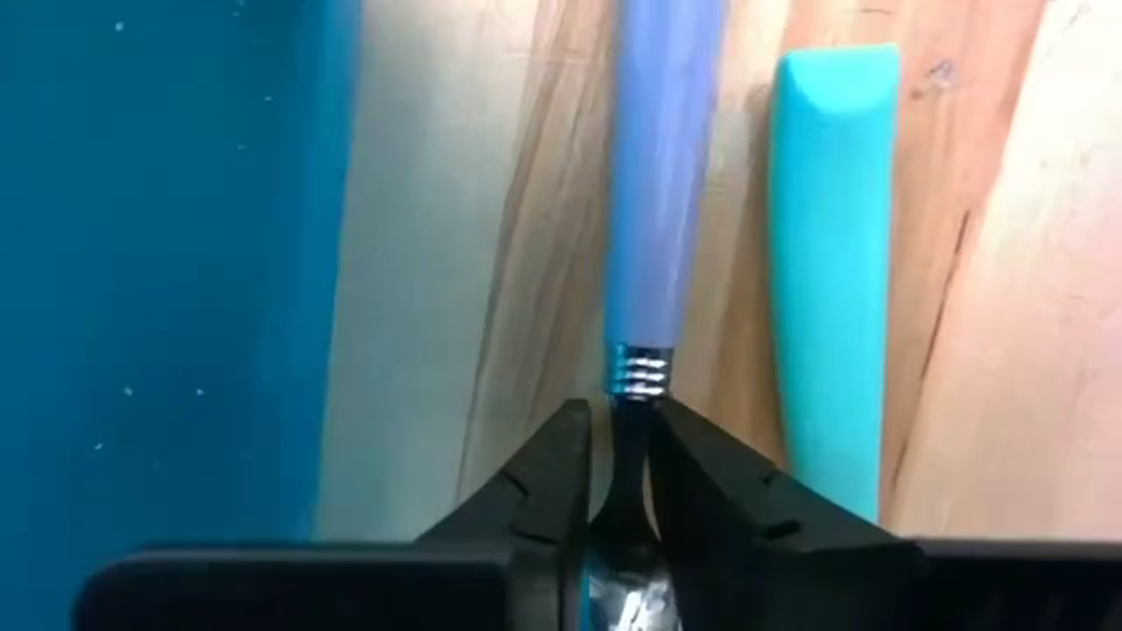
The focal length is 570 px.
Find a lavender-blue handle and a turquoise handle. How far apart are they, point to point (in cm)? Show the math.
Lavender-blue handle: pixel (668, 27), depth ~ 9.0 cm
Turquoise handle: pixel (835, 85), depth ~ 8.8 cm
Gap in the image plane ~ 2.8 cm
Depth gap = 9.0 - 8.8 = 0.2 cm
Distance = sqrt(gap in the image plane**2 + depth gap**2) = sqrt(2.8**2 + 0.2**2) = 2.8 cm
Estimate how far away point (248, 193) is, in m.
0.106
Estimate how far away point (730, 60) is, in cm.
10.0
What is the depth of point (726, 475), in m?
0.073
